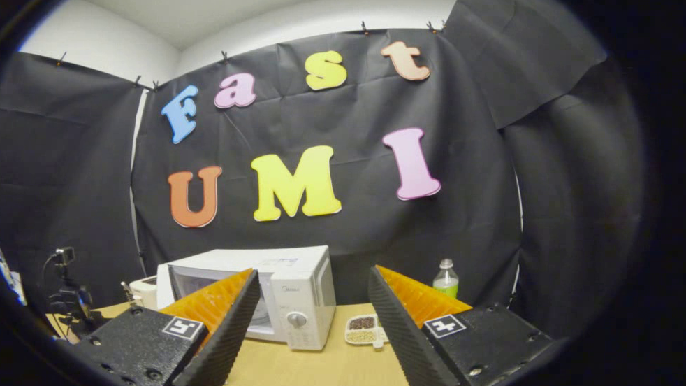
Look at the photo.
Prompt: Depth to the point at (443, 210), please.
Response: 778 mm.

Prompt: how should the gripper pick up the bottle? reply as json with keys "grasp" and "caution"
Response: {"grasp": "close the jaws around the sides of the body, keeping it upright", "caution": "squeeze gently so it doesn't crush or tip over"}

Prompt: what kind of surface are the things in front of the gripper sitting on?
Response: a light wood-coloured table

Prompt: How far is the small divided food tray located at (362, 331) away from the point at (237, 283)?
Response: 532 mm.

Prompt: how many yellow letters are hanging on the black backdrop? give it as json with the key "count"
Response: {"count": 2}

